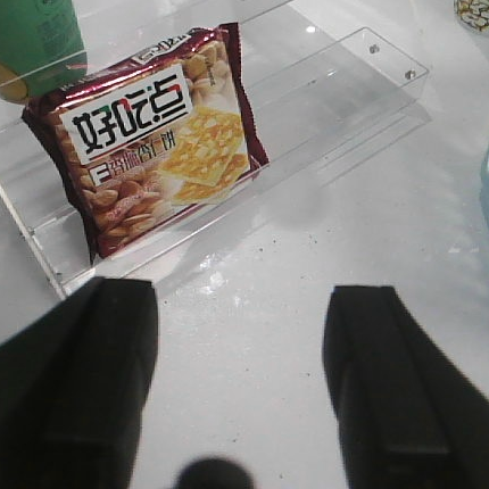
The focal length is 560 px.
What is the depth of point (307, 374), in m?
0.35
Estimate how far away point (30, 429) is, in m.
0.07
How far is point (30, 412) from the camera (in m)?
0.07
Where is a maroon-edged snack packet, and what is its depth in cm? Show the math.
Location: (149, 139)
Opposite edges: (63, 181), (243, 94)
Span in the image = sqrt((243 - 63)^2 + (181 - 94)^2) = 200 px
Actual span: about 13.4 cm
Distance = focal length * actual span / span in the image = 560 * 13.4 / 200 = 37.5 cm
